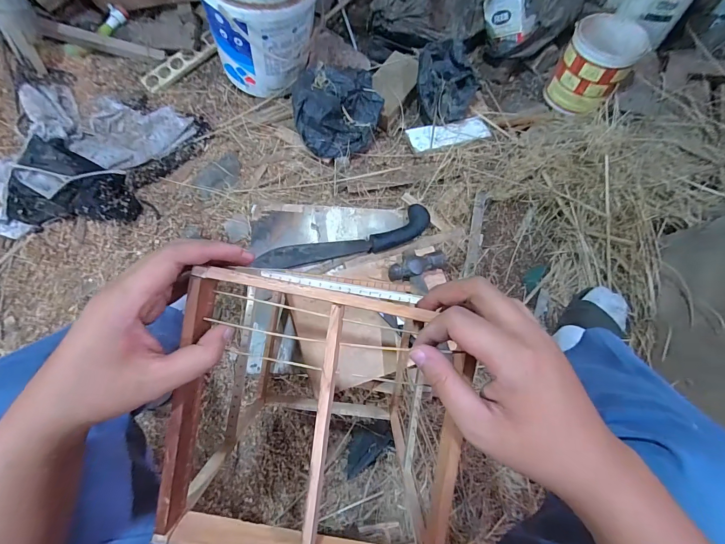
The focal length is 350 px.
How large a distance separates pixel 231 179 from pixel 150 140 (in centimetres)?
23.9

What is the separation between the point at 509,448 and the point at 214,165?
0.949 m

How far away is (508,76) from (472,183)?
1.413 ft

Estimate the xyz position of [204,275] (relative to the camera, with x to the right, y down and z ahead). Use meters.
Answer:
(-0.118, 0.003, 0.258)

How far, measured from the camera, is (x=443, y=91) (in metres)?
0.955

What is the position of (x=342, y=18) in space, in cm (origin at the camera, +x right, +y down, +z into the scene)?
(-6.6, -83.6, 114.1)

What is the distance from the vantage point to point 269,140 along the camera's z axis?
38.59 inches

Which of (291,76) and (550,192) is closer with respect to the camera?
(550,192)

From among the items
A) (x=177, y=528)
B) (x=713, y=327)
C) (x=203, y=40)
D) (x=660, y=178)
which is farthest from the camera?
(x=203, y=40)

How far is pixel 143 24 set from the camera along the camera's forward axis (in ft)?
3.446

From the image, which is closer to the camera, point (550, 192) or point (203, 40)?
point (550, 192)

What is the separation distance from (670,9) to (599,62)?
36.5 centimetres

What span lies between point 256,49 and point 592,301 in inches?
38.62

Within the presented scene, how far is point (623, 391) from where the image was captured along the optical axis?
0.421 m

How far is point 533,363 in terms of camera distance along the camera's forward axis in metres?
0.203

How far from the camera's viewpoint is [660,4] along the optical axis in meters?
0.954

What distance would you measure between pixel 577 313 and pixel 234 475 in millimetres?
819

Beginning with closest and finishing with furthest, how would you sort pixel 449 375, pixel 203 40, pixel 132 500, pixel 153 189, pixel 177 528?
1. pixel 449 375
2. pixel 177 528
3. pixel 132 500
4. pixel 153 189
5. pixel 203 40

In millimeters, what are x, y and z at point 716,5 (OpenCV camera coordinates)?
(1064, -800, 1039)

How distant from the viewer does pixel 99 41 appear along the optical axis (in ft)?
3.305

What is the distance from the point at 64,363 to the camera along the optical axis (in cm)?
22.0

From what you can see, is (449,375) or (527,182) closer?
(449,375)

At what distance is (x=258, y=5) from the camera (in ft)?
2.399
